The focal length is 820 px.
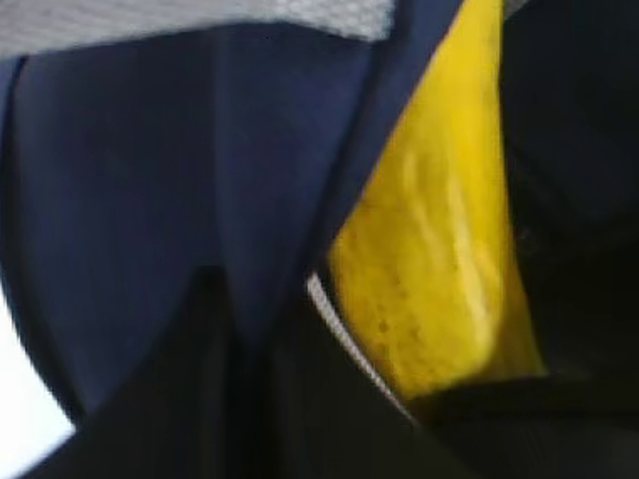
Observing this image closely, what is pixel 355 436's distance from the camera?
7.9 centimetres

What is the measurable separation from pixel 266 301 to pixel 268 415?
16mm

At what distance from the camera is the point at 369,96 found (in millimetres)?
106

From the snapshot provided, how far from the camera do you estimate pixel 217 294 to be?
10.8cm

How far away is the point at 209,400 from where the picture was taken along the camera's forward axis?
0.083 meters

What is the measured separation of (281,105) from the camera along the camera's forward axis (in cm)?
10.6

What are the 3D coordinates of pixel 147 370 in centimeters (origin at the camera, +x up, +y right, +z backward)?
(-1.4, -1.8, -8.8)

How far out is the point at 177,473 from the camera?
6.9 cm

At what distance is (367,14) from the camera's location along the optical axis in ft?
0.337

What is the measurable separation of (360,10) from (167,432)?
5.6 centimetres

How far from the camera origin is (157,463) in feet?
0.231

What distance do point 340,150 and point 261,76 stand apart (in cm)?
1.4

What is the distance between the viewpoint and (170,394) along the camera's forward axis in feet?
0.273

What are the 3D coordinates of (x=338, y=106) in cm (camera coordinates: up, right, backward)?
(1.7, 0.3, -10.5)

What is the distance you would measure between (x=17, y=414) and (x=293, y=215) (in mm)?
213

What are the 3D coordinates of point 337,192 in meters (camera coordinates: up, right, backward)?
(0.006, 0.002, -0.108)
